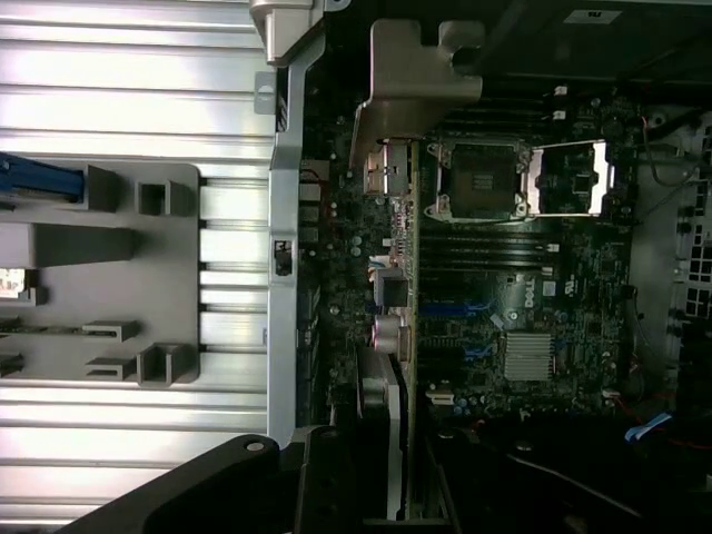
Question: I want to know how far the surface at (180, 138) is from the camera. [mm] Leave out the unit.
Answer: 405

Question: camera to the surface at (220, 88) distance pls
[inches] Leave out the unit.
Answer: 15.8

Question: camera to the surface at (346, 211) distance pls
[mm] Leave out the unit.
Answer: 390

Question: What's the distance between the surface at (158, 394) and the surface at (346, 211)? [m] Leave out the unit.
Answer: 0.256

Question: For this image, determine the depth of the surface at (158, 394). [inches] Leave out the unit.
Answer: 16.8

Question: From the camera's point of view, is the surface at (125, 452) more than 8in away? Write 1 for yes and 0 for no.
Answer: 1

